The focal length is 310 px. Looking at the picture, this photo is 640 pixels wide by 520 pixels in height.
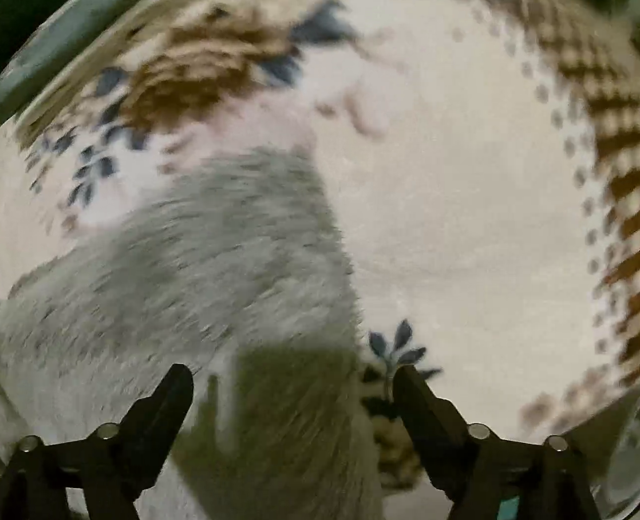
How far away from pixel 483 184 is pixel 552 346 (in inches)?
3.44

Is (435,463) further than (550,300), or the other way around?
(550,300)

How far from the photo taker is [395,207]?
0.135 m

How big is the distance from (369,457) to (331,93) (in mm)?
182

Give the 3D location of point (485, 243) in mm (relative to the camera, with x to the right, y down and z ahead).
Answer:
(76, -9, 127)

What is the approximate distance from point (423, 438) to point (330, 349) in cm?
6.5

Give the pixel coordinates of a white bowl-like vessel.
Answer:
[635, 451]

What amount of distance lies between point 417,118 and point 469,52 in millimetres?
62

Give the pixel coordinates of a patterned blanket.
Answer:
[466,198]

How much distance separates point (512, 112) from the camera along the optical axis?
0.404 feet

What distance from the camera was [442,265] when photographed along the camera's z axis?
0.131m

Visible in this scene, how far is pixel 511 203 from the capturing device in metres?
0.124

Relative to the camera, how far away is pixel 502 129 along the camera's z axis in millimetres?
124

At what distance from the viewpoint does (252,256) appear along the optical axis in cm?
14.6

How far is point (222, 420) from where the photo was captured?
0.451 feet

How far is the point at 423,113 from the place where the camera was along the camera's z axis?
0.132 m

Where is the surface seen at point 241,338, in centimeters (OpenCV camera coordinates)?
(-3.8, 3.8, 14.2)

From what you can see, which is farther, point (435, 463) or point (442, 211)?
point (442, 211)
